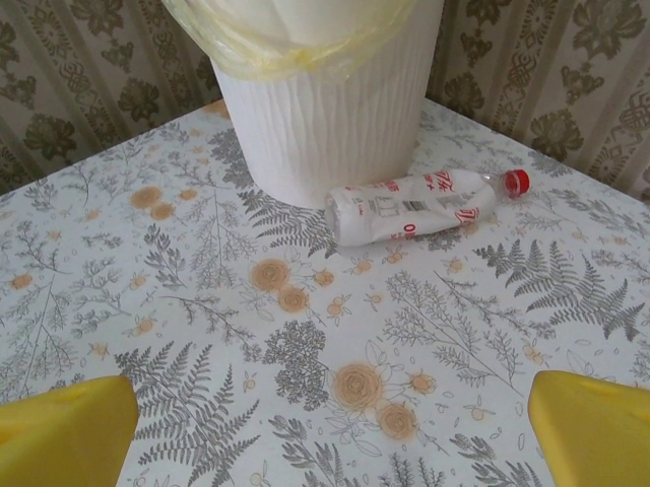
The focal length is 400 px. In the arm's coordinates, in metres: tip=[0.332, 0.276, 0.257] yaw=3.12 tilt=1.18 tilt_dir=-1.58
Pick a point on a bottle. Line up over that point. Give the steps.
Bottle: pixel (409, 207)
Going straight down, the gripper lands: below the picture
Gap right in the picture ≈ 0.081 m
Gap up in the picture ≈ 0.281 m
Picture right, in the arm's axes = (cos(yaw), sin(yaw)) = (cos(3.12), sin(3.12)) = (-1.000, 0.022)
Picture up, in the arm's axes = (-sin(yaw), cos(yaw)) = (-0.022, -1.000)
Move = gap right × picture right + gap up × picture up = 0.081 × (-1.000, 0.022) + 0.281 × (-0.022, -1.000) = (-0.087, -0.279) m
New position = tip + move = (0.332, 0.276) + (-0.087, -0.279) = (0.245, -0.003) m
Distance to move = √((-0.087)² + (-0.279)²) = 0.292 m
Already lined up (within 0.02 m)? 0.292 ≥ 0.02, so no
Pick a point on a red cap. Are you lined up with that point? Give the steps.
Red cap: pixel (518, 182)
Going straight down, the gripper lands: below the picture
Gap right in the picture ≈ 0.208 m
Gap up in the picture ≈ 0.313 m
Picture right, in the arm's axes = (cos(yaw), sin(yaw)) = (cos(3.12), sin(3.12)) = (-1.000, 0.022)
Picture up, in the arm's axes = (-sin(yaw), cos(yaw)) = (-0.022, -1.000)
Move = gap right × picture right + gap up × picture up = 0.208 × (-1.000, 0.022) + 0.313 × (-0.022, -1.000) = (-0.215, -0.308) m
New position = tip + move = (0.332, 0.276) + (-0.215, -0.308) = (0.117, -0.032) m
Distance to move = √((-0.215)² + (-0.308)²) = 0.376 m
Lined up (within 0.02 m)? 0.376 ≥ 0.02, so no
